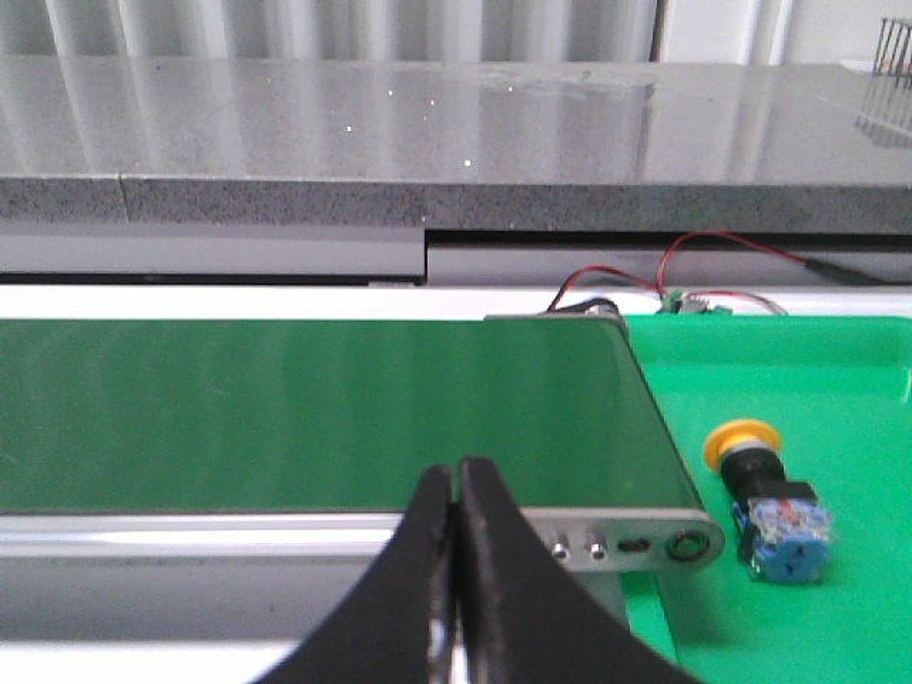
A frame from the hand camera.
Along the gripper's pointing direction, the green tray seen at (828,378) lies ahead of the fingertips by 32.4 centimetres.
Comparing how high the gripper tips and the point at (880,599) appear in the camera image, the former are higher.
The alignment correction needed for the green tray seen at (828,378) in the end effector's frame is 24.0 centimetres to the right and 12.3 centimetres down.
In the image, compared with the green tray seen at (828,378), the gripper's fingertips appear lower.
